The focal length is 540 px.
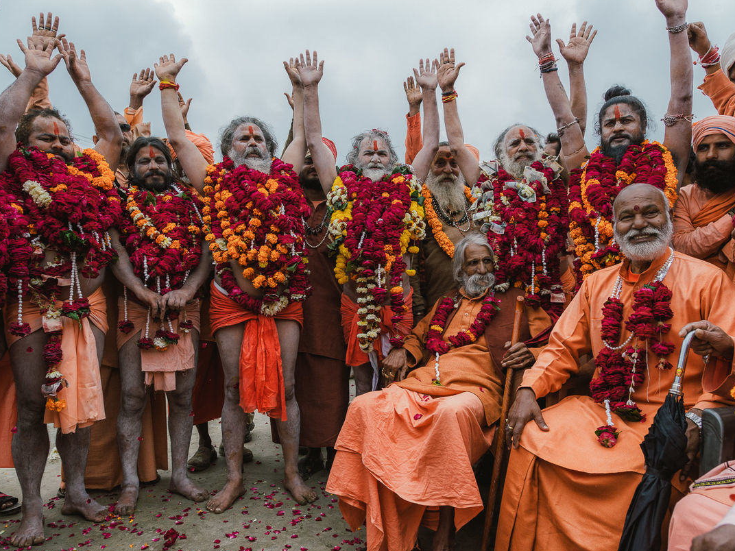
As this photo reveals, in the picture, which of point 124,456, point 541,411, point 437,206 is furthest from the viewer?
point 437,206

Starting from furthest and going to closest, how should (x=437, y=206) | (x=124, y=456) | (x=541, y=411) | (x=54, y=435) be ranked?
(x=54, y=435) > (x=437, y=206) > (x=124, y=456) > (x=541, y=411)

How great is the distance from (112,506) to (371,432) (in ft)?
8.02

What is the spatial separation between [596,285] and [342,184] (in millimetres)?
2339

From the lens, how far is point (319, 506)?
14.7ft

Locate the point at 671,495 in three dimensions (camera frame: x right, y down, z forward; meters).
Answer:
(1.63, 1.18, 2.95)

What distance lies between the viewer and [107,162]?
4866 millimetres

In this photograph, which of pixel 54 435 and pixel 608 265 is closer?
pixel 608 265

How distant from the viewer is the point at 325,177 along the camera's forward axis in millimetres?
5143

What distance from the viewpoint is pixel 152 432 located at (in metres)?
5.12

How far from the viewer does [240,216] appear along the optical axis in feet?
14.9

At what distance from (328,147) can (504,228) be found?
188 cm

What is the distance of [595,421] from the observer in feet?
11.3

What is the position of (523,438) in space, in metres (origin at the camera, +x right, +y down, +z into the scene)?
(0.99, 1.04, 3.47)

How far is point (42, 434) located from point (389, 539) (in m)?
2.75

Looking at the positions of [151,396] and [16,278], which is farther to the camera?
[151,396]

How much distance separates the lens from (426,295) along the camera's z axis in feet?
18.2

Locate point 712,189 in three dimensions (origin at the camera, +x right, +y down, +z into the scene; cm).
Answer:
(270, -68, 428)

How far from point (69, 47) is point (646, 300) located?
5.14 metres

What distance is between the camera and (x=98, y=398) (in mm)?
4152

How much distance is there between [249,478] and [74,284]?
2409mm

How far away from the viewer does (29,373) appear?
3.94 m

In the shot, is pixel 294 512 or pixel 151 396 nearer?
pixel 294 512
